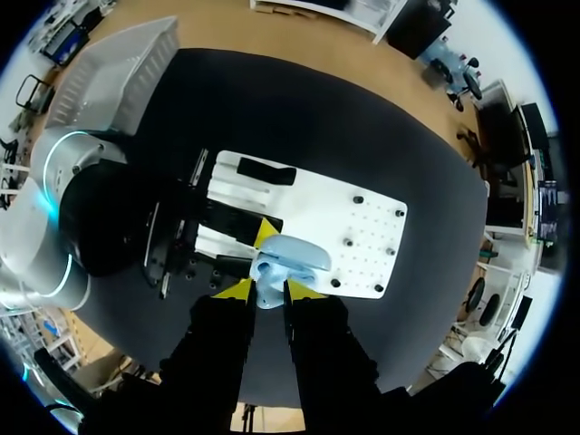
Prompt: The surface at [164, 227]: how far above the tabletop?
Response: approx. 12.1 cm

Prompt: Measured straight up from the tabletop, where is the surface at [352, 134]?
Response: approx. 0.0 cm

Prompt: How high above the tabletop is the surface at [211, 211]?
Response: approx. 11.4 cm

